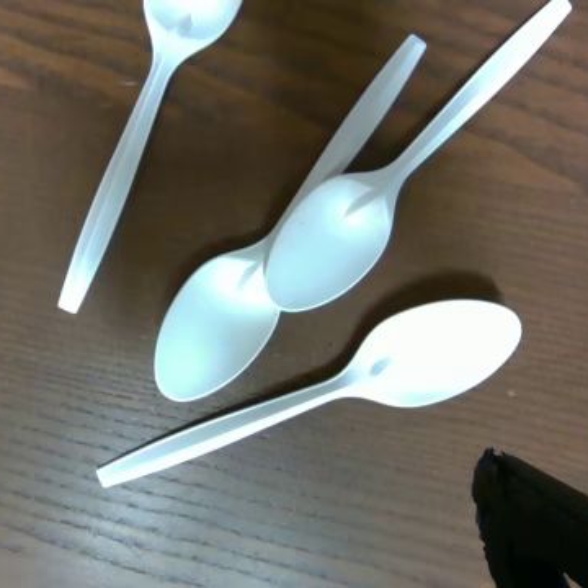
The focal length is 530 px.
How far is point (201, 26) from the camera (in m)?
0.20
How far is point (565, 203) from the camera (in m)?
0.21
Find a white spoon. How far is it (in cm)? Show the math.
Pixel: (430, 353)
Endpoints: (120, 457), (520, 324)
Size in pixels = √((520 − 120)² + (457 − 324)²) = 422 px
Actual size ≈ 15.8 cm
Depth = focal length × actual size / size in pixels = 530 × 15.8 / 422 = 19.8 cm
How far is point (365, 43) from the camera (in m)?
0.21
